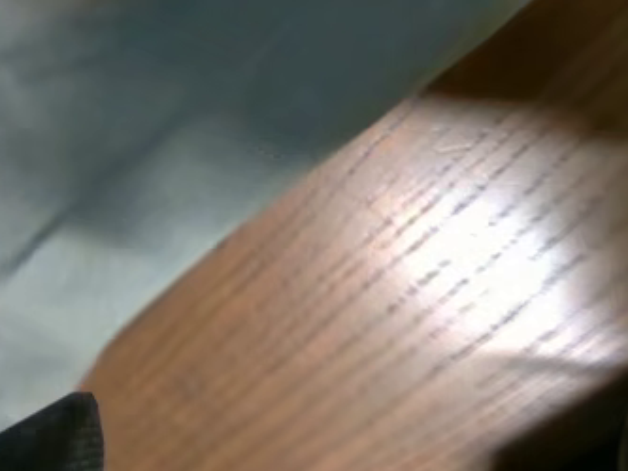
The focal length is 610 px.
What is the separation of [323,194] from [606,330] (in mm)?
83

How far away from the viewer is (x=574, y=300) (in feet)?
0.506

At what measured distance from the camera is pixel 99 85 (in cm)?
15.6

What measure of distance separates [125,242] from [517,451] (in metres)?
0.128

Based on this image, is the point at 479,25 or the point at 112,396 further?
the point at 112,396

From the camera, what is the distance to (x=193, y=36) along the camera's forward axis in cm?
14.6

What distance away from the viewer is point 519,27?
0.130 m

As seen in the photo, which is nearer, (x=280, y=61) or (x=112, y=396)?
(x=280, y=61)

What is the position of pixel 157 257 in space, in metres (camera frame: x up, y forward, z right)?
(-0.006, 0.173, -0.043)

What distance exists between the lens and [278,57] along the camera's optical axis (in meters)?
0.144

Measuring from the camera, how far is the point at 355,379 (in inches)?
7.00

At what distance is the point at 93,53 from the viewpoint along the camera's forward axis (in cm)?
15.3

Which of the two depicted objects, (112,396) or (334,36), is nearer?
(334,36)

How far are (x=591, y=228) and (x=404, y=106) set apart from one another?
5.5 centimetres

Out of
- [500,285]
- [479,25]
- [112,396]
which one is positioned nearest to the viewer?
[479,25]

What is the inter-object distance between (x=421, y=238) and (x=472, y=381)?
0.152 feet

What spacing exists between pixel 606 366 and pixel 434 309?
4.9 cm

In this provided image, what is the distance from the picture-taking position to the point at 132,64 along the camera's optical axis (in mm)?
152

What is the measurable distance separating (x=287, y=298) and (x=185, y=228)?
3.3 cm

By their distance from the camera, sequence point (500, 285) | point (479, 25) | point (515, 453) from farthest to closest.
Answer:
point (515, 453)
point (500, 285)
point (479, 25)

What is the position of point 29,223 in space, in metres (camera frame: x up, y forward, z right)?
(0.004, 0.177, -0.079)

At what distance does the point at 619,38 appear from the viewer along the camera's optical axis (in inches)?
5.00

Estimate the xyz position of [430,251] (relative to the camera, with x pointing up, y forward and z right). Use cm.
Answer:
(-0.4, 15.7, 3.0)
